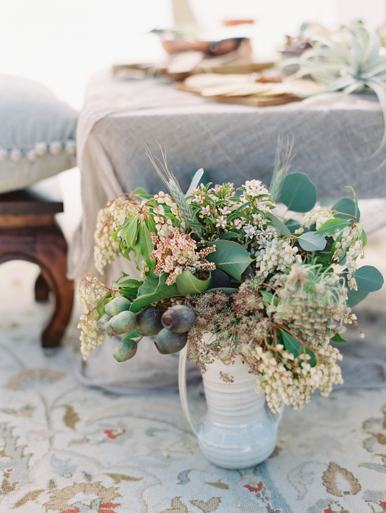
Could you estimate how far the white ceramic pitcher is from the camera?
109.5 cm
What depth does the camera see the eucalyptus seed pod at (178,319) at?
92.3 cm
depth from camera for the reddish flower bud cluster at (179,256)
93.4 cm
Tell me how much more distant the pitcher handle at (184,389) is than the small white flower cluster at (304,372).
22.2 cm
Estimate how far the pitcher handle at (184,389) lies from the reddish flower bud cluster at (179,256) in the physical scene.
29.0 cm
